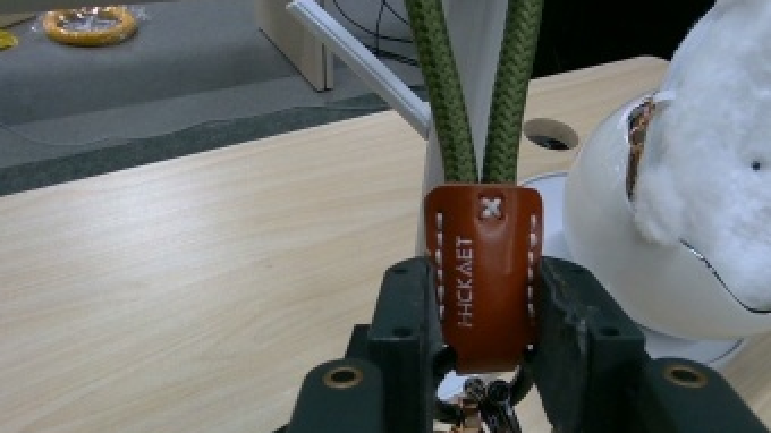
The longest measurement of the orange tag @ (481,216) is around 34 mm.
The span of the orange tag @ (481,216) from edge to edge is 19 mm.
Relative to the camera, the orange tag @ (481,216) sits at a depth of 89 mm.
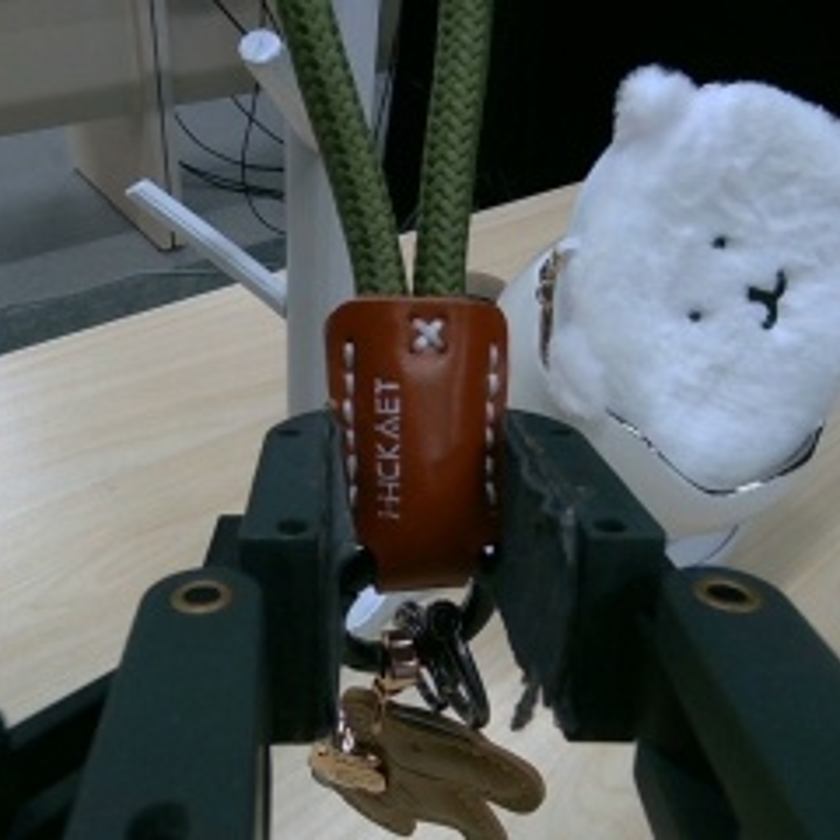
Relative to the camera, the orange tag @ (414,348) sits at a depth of 89 mm.
